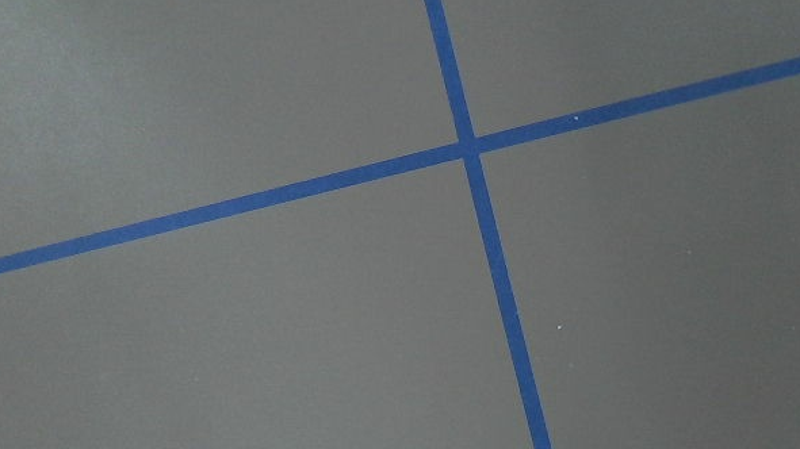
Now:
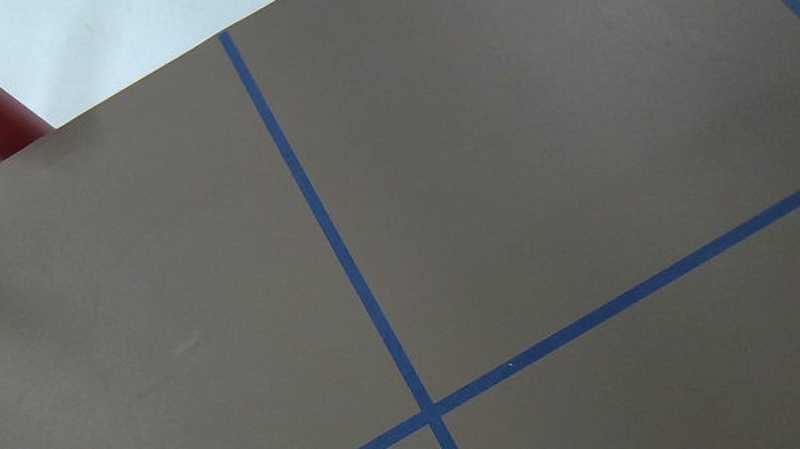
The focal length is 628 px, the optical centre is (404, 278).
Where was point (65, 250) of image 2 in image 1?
out of view
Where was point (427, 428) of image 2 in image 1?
[459, 161]
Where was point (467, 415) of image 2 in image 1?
[509, 161]
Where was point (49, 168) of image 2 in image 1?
out of view
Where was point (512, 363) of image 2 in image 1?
[578, 116]
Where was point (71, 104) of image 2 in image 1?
out of view
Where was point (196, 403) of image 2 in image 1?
[196, 61]
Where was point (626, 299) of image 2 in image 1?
[731, 80]
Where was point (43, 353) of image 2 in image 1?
out of view
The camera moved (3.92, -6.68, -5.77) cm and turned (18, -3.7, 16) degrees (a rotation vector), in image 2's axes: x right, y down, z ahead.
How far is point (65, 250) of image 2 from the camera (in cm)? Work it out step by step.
In image 1: out of view, so can't triangulate
Depth ≈ 54.1 cm
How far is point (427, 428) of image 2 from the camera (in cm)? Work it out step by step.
In image 1: (459, 161)
Lens distortion: small
Corrected for the turn = (459, 161) rotated by (-18, 3.7, -16) degrees = (492, 341)
Shift in y = 341 − 428 = -87 px
Pixels from centre = 341 − 278 = 63 px
Depth = (focal length × move down − pixels from centre × move ahead) / shift = (628 × (-6.68) − 63 × (-5.77)) / (-87) = (-4195.04 − (-363.51)) / (-87) = -3831.53 / (-87) = 44.0 cm
